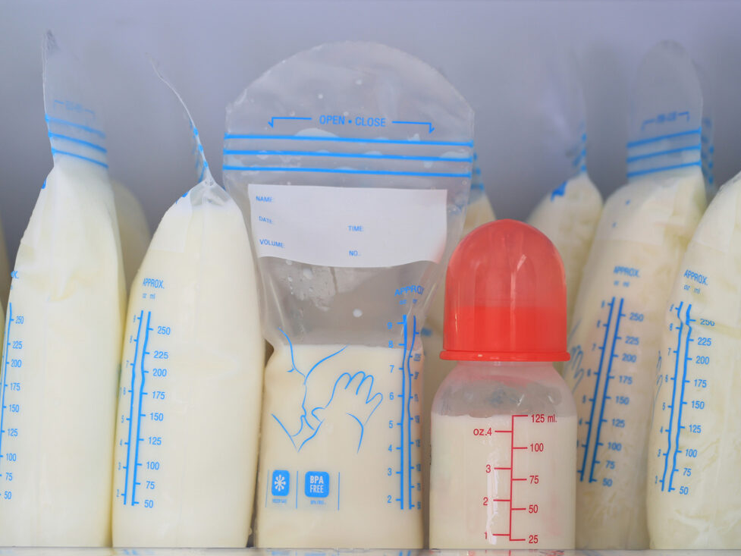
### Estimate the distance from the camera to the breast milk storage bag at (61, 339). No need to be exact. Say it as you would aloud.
forty-five centimetres

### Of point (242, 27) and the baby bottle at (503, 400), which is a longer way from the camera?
point (242, 27)

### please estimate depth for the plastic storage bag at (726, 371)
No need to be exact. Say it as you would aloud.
forty-four centimetres

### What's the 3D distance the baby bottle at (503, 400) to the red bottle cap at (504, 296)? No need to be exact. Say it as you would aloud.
four centimetres

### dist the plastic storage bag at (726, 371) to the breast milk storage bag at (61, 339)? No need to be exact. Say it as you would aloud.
twenty-five centimetres

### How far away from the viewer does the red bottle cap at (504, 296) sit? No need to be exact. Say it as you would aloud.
forty-four centimetres

